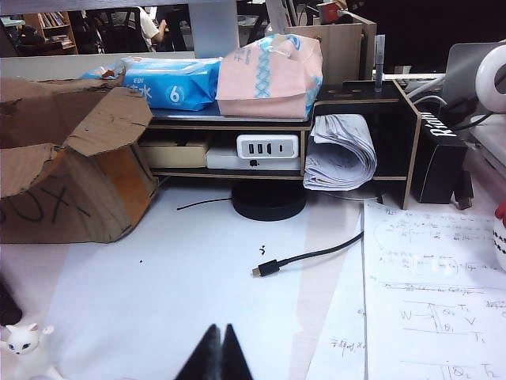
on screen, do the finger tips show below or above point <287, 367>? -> The finger tips appear above point <287, 367> in the picture.
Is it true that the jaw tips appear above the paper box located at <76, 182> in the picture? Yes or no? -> No.
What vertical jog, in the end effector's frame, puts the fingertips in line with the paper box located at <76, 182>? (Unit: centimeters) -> Shift 9.7 centimeters down.
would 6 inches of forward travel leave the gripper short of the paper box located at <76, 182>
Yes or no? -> yes
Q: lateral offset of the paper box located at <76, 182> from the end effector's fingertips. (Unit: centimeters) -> Something like 17.3 centimeters left.
